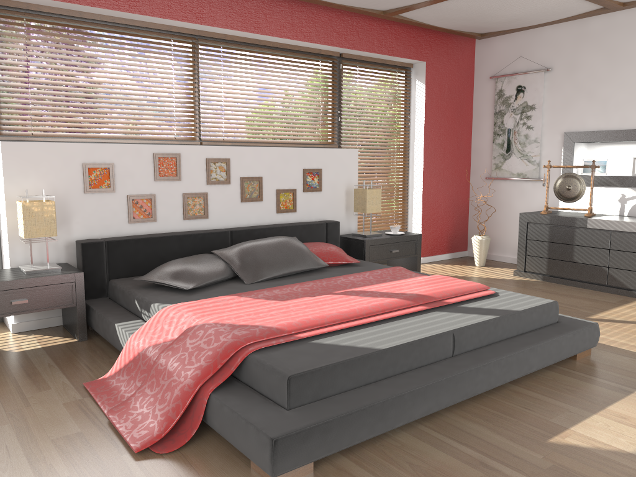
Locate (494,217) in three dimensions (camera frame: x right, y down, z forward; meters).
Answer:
(1.95, -0.23, 6.09)

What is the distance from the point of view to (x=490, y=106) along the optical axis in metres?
6.01

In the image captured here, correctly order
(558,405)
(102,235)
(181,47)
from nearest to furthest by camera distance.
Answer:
(558,405) → (102,235) → (181,47)

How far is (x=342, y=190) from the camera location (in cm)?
503

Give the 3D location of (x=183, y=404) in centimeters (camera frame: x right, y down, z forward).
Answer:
(-52, 64, 213)

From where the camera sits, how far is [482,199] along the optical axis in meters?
6.19

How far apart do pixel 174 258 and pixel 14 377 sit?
1360 mm

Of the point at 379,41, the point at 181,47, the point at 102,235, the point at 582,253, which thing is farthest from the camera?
the point at 379,41

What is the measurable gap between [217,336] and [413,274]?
1699mm

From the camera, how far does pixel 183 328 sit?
260cm

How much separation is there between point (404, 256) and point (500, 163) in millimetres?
1820

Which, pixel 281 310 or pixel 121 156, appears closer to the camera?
pixel 281 310

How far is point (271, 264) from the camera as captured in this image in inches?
143

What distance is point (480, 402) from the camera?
2.49 m

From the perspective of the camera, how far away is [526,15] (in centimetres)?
471

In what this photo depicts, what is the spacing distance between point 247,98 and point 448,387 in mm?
3170

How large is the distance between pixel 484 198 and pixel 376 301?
12.3 ft

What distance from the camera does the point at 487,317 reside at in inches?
109

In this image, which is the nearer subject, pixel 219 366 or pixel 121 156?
pixel 219 366

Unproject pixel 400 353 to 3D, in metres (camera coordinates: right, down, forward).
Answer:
(0.35, 0.49, 2.33)

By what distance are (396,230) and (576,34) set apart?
2.54 m

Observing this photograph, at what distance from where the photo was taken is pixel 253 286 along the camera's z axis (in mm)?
3429

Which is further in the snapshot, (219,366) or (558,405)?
(558,405)
